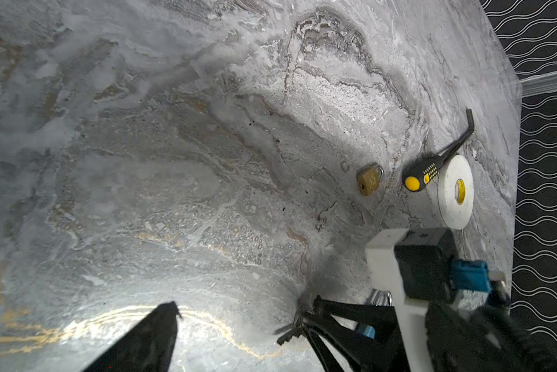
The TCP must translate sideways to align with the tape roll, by 0.27 m to the right.
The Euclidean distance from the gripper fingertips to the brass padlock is 0.22 m.
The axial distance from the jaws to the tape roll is 0.32 m.
